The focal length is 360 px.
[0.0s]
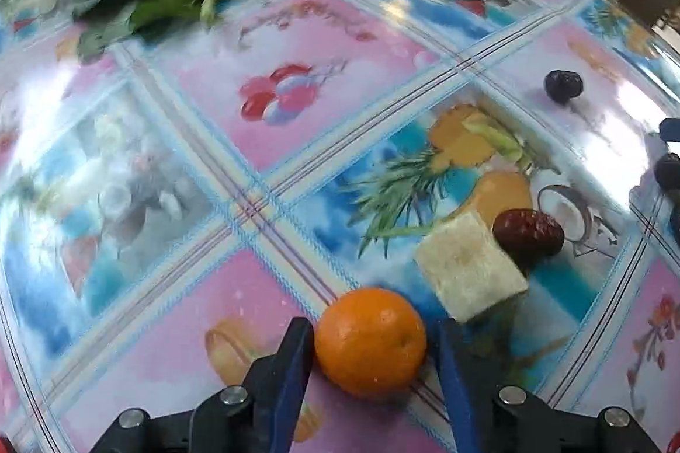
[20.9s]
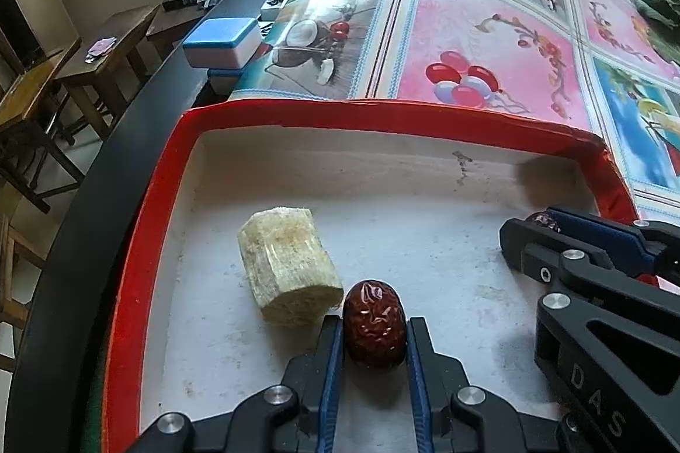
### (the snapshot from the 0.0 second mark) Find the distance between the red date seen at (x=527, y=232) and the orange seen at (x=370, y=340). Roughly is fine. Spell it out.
eighty-one millimetres

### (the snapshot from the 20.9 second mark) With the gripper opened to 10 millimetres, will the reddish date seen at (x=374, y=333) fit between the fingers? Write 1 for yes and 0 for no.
0

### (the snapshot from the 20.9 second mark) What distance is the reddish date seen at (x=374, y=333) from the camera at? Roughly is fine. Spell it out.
one hundred thirteen millimetres

